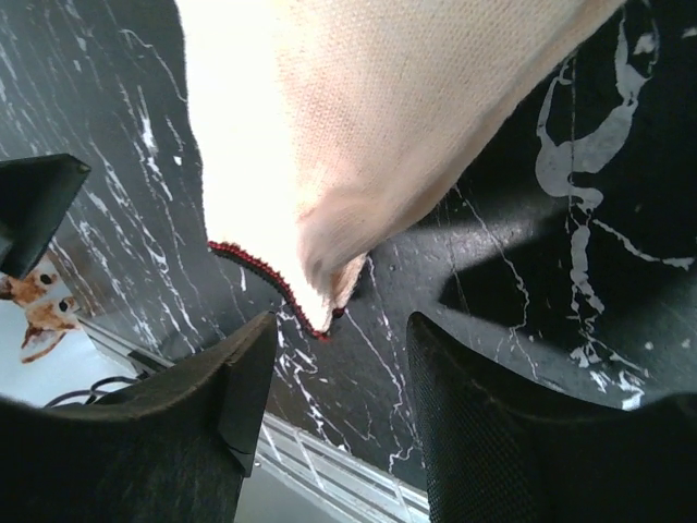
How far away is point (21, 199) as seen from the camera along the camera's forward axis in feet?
0.653

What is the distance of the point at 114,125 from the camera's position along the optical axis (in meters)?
0.249

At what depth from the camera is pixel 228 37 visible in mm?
129

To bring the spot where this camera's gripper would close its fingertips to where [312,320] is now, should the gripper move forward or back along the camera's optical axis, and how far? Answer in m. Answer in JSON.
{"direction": "forward", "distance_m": 0.020}

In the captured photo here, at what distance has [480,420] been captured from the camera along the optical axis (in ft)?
0.219

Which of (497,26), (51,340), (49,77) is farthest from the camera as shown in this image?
(51,340)

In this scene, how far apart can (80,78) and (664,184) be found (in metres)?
0.291

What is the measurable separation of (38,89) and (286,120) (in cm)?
27.8

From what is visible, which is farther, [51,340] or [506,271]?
[51,340]

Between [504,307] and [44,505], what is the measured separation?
125 millimetres

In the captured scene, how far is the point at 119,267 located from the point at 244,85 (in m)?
0.318

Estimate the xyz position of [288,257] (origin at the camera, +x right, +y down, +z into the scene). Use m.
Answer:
(-0.024, -0.003, 0.167)

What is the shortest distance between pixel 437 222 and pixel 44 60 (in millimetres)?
281

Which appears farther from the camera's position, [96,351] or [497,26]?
[96,351]

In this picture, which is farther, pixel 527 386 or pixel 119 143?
pixel 119 143

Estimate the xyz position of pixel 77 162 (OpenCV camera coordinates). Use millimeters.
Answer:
(-127, -48, 198)

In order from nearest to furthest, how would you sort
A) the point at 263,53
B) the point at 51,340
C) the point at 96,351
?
the point at 263,53, the point at 51,340, the point at 96,351

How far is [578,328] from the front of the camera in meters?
0.123

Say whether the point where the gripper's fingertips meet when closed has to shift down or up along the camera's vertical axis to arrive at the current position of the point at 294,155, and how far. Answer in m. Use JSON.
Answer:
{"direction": "up", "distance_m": 0.054}

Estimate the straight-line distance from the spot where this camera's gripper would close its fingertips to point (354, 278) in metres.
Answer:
0.022

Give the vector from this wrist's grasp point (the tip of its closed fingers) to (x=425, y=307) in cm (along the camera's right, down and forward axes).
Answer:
(3.1, -0.4, 1.0)

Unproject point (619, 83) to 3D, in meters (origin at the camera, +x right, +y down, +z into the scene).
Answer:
(0.057, -0.038, 0.089)

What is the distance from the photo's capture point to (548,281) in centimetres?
12.2

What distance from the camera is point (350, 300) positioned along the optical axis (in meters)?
0.187

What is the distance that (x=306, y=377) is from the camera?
0.831ft

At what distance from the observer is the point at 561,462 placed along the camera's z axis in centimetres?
4.8

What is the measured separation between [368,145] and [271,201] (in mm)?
54
